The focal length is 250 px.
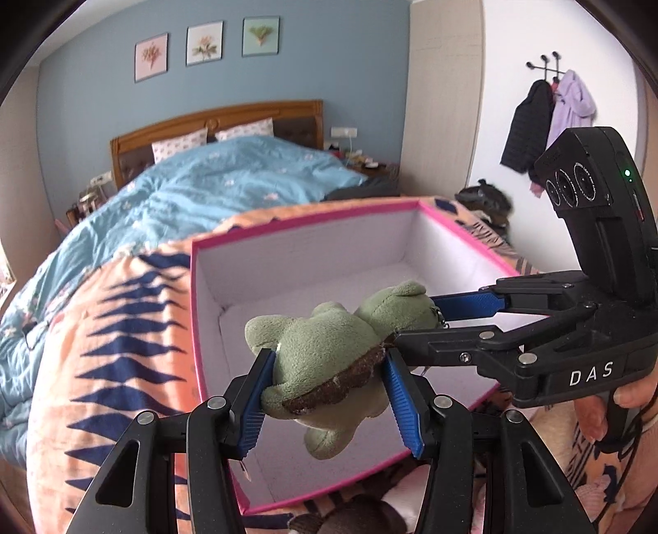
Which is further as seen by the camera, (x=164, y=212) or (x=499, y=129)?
(x=499, y=129)

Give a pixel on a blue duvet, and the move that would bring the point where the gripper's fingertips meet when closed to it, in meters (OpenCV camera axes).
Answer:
(214,185), offset (-0.550, -0.529, 0.906)

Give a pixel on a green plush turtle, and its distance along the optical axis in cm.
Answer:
[329,362], 9.9 cm

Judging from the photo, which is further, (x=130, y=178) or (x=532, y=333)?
(x=130, y=178)

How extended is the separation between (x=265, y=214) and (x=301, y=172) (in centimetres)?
84.1

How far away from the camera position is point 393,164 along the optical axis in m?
2.215

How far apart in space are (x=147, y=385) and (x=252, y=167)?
1.306m

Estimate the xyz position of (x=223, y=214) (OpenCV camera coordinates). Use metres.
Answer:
(-0.342, -0.240, 0.732)

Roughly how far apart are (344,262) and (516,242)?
5.229 ft

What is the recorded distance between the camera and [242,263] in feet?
0.869

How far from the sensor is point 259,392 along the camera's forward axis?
8.7 centimetres

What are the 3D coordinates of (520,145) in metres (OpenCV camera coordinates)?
(1.125, -0.862, 1.005)

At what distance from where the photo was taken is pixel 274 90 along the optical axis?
148.4 cm

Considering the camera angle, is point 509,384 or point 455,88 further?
point 455,88

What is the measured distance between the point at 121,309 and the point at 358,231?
36.5 cm

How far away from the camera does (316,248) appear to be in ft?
0.974

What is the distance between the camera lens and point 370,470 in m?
0.096

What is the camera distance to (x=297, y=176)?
3.546 ft

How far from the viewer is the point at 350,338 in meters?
0.110
